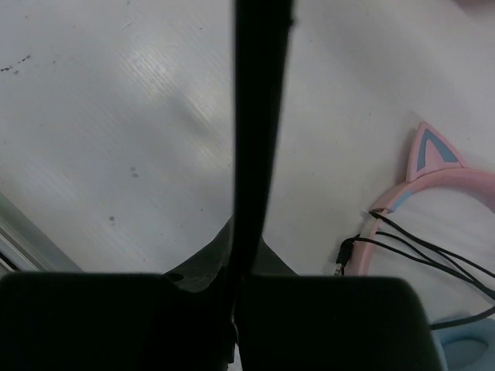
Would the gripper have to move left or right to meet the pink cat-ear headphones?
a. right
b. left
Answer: a.
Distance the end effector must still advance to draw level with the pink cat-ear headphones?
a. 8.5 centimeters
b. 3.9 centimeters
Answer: a.
